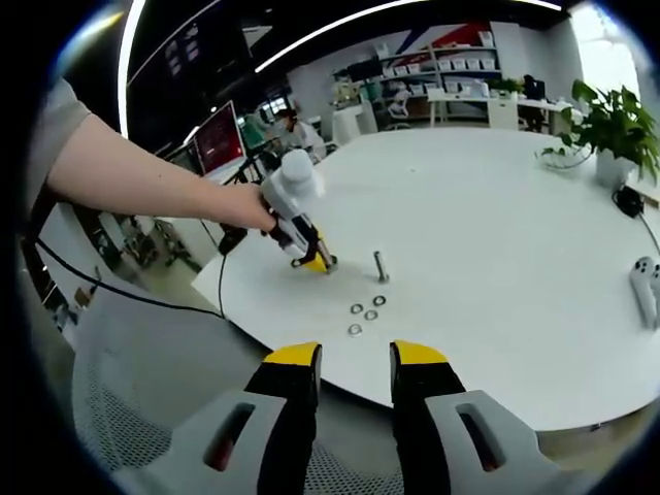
Tell which is farther away: the washers at pixel (370, 315) or pixel (477, 87).
(A) the washers at pixel (370, 315) (B) pixel (477, 87)

(B) pixel (477, 87)

which one is more distant the standing stud at pixel (381, 266) or pixel (252, 231)
(A) the standing stud at pixel (381, 266) (B) pixel (252, 231)

(B) pixel (252, 231)

hey which is further back, pixel (228, 367) or pixel (367, 201)
(A) pixel (228, 367) (B) pixel (367, 201)

(B) pixel (367, 201)

